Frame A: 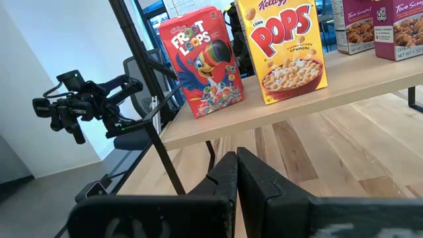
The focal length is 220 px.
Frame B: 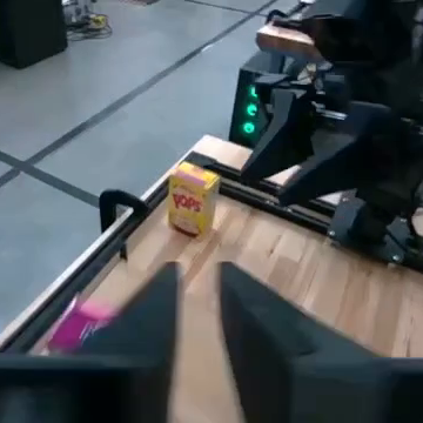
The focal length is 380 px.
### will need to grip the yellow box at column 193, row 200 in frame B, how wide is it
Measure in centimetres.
roughly 7.9 cm

